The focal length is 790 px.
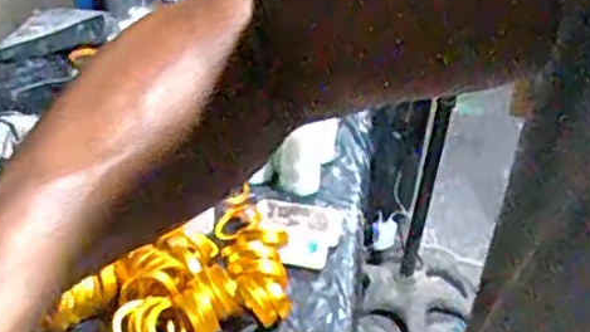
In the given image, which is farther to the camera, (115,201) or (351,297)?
(351,297)

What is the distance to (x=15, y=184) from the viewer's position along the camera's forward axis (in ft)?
0.999

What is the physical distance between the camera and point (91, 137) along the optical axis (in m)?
0.326

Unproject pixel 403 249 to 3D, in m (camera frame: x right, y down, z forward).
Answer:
(0.305, 0.236, 2.197)

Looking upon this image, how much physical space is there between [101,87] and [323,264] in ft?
2.551

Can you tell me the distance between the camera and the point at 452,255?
2.248 metres

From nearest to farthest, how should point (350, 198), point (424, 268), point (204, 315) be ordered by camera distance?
point (204, 315)
point (350, 198)
point (424, 268)

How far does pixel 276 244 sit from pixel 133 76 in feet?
2.315

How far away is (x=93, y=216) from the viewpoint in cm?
31.2

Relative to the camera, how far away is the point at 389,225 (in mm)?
2288

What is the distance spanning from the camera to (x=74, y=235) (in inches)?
11.79

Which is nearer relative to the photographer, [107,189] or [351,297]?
[107,189]

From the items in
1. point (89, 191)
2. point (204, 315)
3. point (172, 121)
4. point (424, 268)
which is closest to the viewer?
point (89, 191)

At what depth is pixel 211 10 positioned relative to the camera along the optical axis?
380 millimetres

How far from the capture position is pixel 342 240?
114.6cm

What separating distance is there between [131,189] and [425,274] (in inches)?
73.21

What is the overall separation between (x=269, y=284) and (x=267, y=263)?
55 millimetres

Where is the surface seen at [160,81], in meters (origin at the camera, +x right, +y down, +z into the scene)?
(-0.059, -0.038, 0.353)

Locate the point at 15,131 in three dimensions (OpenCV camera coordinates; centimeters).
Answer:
(-43.6, -5.4, 126.1)

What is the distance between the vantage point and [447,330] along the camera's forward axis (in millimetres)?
1976

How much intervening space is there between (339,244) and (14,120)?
1.791 ft

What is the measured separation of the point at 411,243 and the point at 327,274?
1.139 metres

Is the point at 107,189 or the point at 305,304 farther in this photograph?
the point at 305,304
